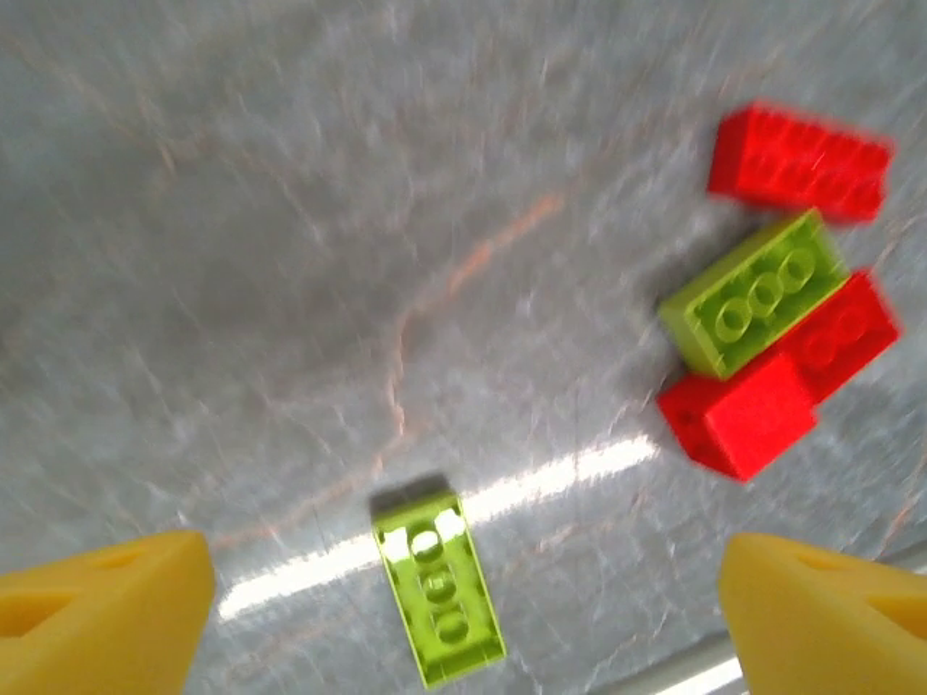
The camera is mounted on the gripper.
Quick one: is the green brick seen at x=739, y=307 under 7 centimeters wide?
yes
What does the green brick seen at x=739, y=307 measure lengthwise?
6.7 centimeters
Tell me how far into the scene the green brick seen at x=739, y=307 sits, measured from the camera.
20.8 centimeters
